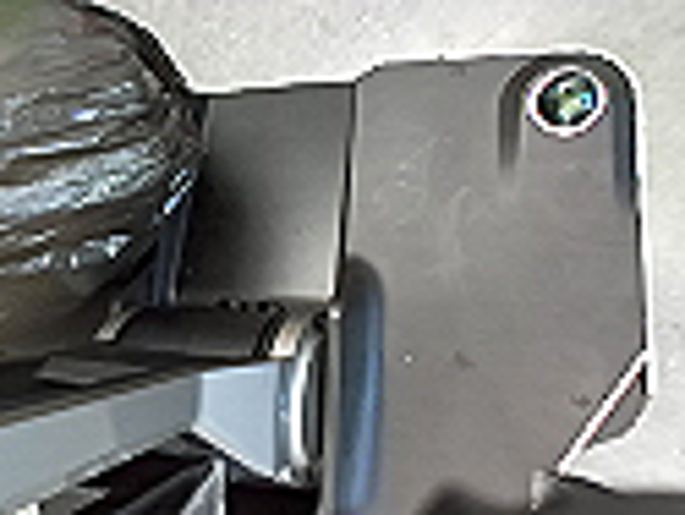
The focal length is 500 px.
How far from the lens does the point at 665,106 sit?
0.636 m

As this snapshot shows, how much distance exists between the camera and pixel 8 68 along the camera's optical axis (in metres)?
0.299

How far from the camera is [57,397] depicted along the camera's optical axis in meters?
0.181

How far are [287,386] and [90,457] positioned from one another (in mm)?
145

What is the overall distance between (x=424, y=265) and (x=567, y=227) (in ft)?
0.365

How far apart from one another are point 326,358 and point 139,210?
165 millimetres

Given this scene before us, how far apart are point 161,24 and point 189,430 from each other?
798 millimetres

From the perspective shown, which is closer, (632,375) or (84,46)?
(84,46)

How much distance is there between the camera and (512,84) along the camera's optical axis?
1.371 ft

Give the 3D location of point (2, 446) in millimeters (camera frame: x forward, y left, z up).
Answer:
(151, 108, -60)

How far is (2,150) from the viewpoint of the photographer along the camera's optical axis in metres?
0.297

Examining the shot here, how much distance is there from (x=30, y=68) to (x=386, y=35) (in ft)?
1.786

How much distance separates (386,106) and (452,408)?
10.37 inches

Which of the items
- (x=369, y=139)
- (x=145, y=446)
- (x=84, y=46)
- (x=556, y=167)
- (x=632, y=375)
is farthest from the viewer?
(x=369, y=139)

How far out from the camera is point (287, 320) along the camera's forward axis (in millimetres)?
345

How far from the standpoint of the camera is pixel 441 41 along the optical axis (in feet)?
2.351

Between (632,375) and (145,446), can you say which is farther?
(632,375)

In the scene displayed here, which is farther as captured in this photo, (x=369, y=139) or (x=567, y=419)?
(x=369, y=139)

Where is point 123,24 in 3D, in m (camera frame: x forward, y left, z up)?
(0.347, 0.158, 0.168)

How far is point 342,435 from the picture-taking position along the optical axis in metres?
0.374

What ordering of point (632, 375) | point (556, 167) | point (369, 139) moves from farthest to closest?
point (369, 139)
point (556, 167)
point (632, 375)

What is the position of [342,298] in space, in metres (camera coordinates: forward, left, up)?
(0.399, 0.000, -0.033)

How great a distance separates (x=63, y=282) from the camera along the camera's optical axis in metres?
0.311
